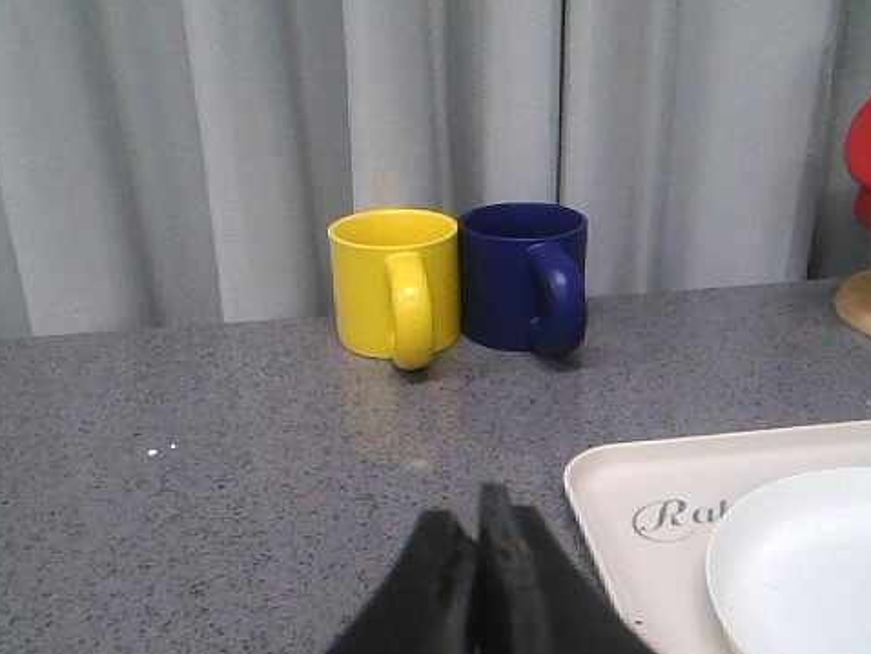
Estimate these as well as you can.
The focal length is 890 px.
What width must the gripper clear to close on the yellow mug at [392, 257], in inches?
Somewhere near 3.3 inches.
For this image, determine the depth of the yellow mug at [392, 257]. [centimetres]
Roughly 56.6 centimetres from the viewpoint.
